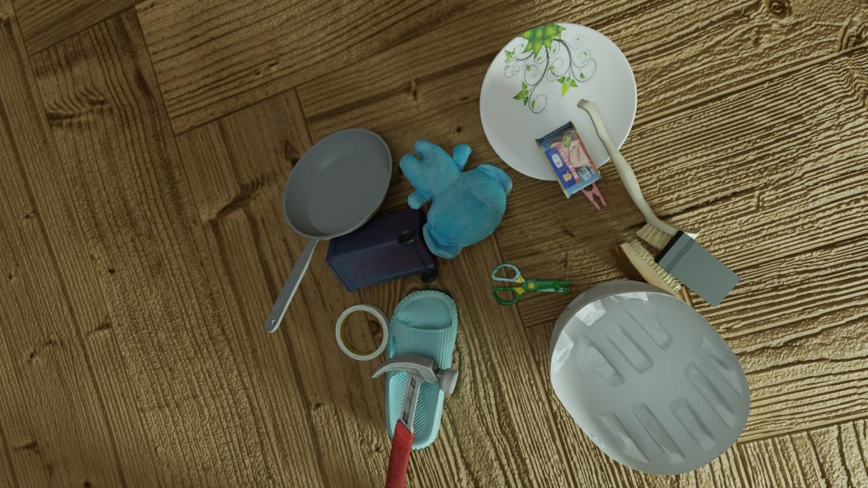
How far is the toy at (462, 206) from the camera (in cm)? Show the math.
Opposite edges: (455, 146), (455, 256)
Real size across the line of sight ≈ 17.0 cm
Size in pixels = 256 - 146 = 110 px
Focal length ≈ 620 px
Distance = focal length × real size / size in pixels = 620 × 17.0 / 110 = 95.8 cm
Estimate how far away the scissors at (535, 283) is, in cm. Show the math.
Opposite edges: (492, 270), (568, 292)
Real size across the line of sight ≈ 12.4 cm
Size in pixels = √((568 - 492)² + (292 - 270)²) = 79 px
Distance = focal length × real size / size in pixels = 620 × 12.4 / 79 = 97.3 cm
